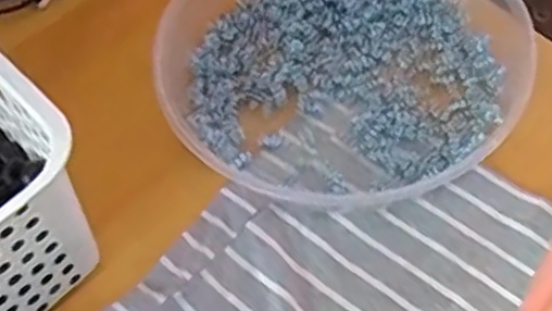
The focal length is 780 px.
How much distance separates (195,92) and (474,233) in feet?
0.645

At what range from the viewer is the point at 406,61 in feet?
1.670

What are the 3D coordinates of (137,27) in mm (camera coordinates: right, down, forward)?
(-100, -93, 586)

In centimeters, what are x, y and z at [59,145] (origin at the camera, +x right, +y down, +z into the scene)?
(-9.9, -0.4, 36.9)

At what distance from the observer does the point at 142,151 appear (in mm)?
538

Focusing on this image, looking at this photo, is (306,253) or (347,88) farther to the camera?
(347,88)

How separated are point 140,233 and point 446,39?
236mm

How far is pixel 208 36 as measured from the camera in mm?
528

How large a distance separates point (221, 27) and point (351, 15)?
0.088 metres

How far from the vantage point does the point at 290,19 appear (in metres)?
0.531

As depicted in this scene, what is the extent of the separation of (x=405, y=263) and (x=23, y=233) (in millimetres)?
204

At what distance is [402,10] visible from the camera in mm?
530

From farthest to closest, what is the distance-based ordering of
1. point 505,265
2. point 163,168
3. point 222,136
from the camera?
point 163,168 → point 222,136 → point 505,265

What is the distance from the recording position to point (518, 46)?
0.479 m

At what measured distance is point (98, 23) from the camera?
0.576 m

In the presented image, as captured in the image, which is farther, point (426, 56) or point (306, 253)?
point (426, 56)

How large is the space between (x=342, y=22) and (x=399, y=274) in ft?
0.605

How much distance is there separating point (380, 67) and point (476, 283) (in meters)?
0.157

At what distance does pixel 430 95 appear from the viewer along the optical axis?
49.3 cm

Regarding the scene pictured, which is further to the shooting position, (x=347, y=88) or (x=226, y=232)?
(x=347, y=88)

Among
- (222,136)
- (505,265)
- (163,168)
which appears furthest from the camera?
(163,168)

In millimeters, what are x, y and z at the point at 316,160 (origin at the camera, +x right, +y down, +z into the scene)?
(25, 3, 477)

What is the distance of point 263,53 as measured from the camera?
0.520 m
